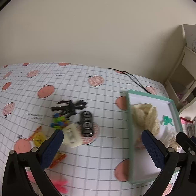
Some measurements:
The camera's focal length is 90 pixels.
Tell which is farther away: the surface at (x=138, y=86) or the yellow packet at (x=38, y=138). It's the surface at (x=138, y=86).
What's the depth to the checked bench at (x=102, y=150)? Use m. I'd say 0.202 m.
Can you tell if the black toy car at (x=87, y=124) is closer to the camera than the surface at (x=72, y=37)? yes
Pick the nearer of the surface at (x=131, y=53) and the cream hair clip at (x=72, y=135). Going with the cream hair clip at (x=72, y=135).
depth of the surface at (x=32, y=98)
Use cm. 27.6 cm or so.
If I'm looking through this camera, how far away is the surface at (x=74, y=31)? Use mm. 372 mm, roughly.
